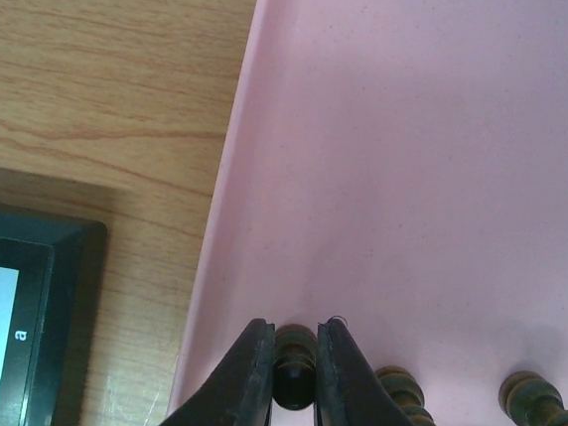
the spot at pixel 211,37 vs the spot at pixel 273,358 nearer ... The spot at pixel 273,358
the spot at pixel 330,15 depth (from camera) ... 112 millimeters
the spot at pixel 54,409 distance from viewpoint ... 105 millimeters
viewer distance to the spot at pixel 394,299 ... 115 millimeters
